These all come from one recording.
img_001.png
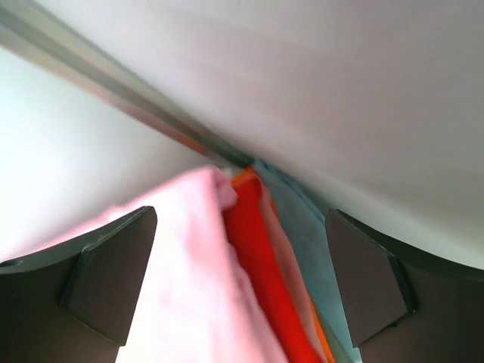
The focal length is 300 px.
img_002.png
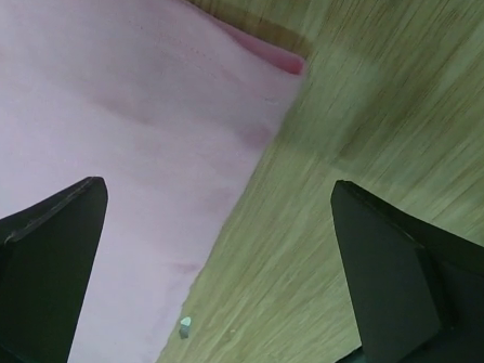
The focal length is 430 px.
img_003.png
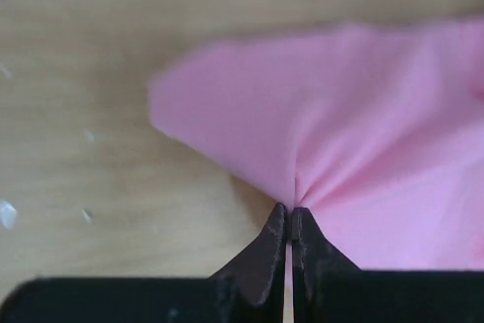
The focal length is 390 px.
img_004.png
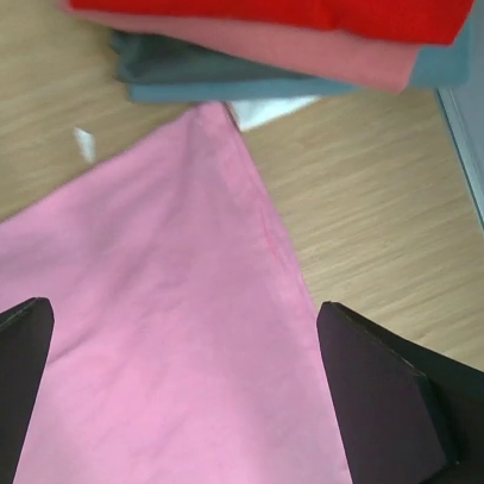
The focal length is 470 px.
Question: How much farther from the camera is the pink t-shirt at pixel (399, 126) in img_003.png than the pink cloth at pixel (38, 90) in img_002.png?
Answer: 8.7 centimetres

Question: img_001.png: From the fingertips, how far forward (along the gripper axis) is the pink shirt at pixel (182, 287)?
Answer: about 1.1 centimetres

